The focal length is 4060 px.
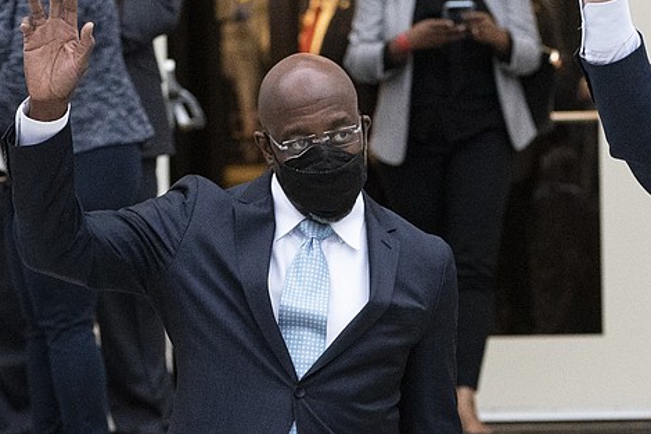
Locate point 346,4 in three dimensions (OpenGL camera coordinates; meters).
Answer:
(0.09, 0.93, -17.79)

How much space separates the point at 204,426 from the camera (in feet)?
22.9

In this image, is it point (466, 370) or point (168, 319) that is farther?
point (466, 370)

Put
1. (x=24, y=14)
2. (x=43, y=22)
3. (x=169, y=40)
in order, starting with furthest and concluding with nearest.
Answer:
1. (x=169, y=40)
2. (x=24, y=14)
3. (x=43, y=22)

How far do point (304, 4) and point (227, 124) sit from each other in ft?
3.90

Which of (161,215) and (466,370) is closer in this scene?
(161,215)

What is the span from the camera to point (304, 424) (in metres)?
6.87

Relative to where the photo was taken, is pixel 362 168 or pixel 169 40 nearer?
pixel 362 168

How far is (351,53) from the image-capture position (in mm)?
15258

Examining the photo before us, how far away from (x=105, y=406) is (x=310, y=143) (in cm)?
562

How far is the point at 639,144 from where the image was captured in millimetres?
6916

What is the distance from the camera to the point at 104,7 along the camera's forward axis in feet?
39.3

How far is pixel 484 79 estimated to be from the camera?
15.2m

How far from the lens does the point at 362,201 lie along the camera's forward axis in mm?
7303

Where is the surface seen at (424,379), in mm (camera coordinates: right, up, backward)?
(175, -287, -7186)

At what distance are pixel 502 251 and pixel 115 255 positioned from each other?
10.1 m

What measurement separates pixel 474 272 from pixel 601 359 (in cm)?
190

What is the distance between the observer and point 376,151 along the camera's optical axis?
15069 mm

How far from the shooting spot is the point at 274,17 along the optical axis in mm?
18985

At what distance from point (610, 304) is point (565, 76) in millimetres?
973

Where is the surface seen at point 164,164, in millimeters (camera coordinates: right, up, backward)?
(-633, 207, -15984)

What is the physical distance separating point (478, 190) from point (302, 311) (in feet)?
26.7

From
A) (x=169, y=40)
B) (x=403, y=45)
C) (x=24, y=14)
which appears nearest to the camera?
(x=24, y=14)
